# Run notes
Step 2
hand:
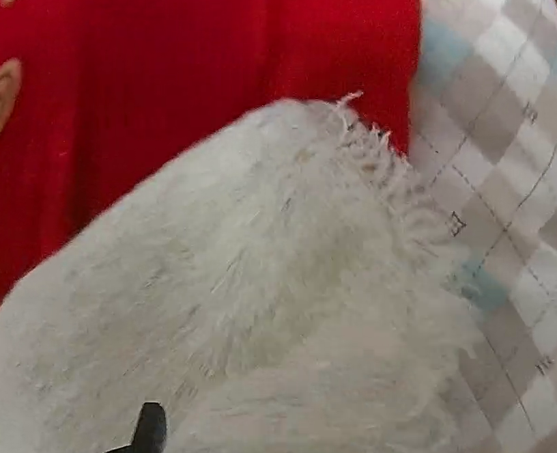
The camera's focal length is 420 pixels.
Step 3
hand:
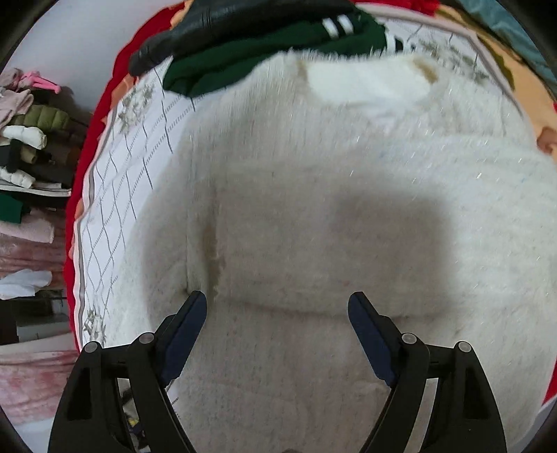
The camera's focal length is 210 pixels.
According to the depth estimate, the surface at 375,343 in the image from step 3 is 7.6 centimeters from the camera.
